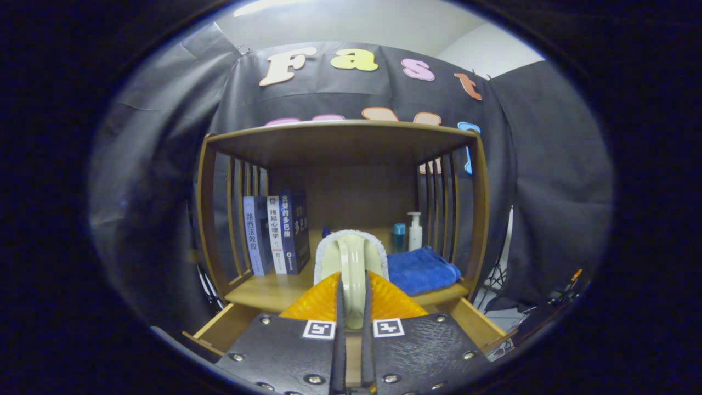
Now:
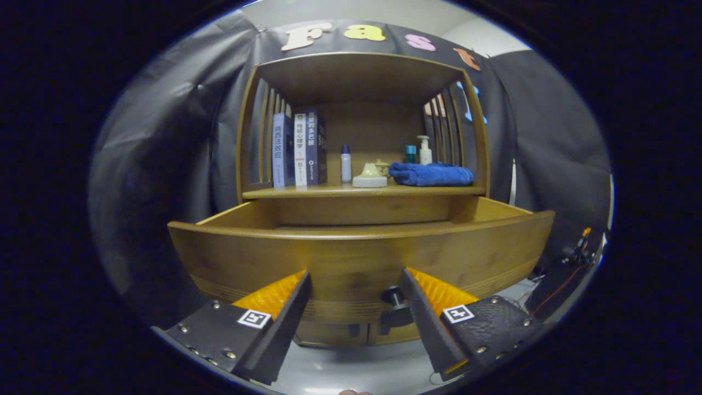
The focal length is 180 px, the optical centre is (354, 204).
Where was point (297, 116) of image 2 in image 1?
[270, 199]
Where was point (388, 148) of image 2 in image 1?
[375, 221]
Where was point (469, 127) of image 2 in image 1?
[468, 180]
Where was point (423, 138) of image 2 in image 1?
[414, 215]
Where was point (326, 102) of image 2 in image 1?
[307, 165]
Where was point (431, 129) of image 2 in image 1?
[425, 198]
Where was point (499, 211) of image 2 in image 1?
[476, 323]
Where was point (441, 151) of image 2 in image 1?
[433, 230]
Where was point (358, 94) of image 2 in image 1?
[341, 159]
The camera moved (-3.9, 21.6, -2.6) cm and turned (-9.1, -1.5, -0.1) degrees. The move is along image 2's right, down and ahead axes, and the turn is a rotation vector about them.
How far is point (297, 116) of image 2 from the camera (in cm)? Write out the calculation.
Same point in image 1: (270, 199)
Lens distortion: too large to triangulate
Depth ≈ 45.8 cm
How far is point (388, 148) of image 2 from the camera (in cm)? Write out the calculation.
Same point in image 1: (375, 221)
Lens distortion: too large to triangulate
Depth ≈ 65.1 cm
